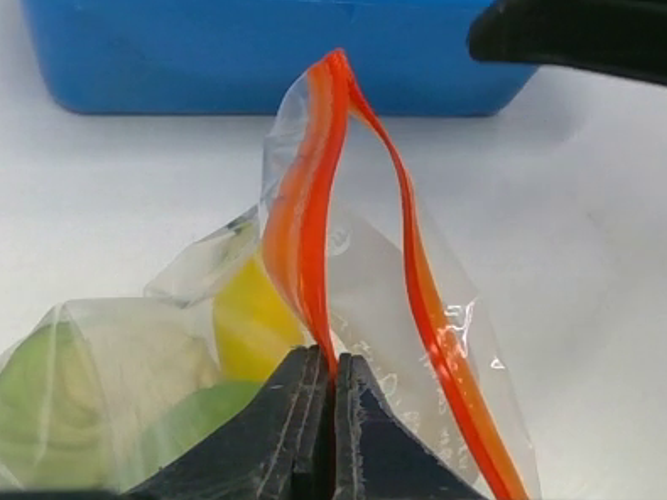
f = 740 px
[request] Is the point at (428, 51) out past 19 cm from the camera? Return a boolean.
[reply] true
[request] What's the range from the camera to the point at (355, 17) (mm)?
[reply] roughly 428 mm
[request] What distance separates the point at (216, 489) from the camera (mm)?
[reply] roughly 79 mm
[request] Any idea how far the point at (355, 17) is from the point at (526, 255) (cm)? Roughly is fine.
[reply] roughly 19 cm
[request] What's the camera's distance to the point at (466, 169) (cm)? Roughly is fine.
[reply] roughly 53 cm
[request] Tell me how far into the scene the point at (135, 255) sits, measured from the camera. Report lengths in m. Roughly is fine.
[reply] roughly 0.42 m
